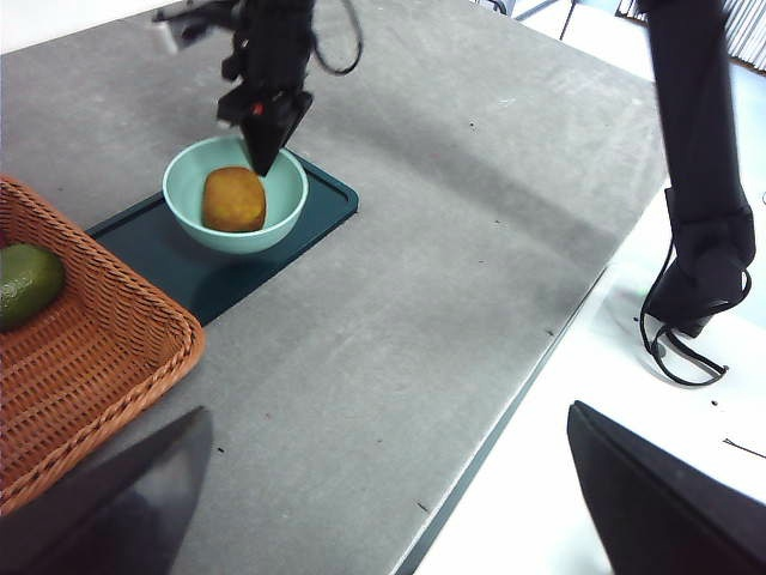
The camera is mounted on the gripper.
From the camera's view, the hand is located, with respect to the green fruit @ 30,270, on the right.
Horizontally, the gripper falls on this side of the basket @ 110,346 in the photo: right
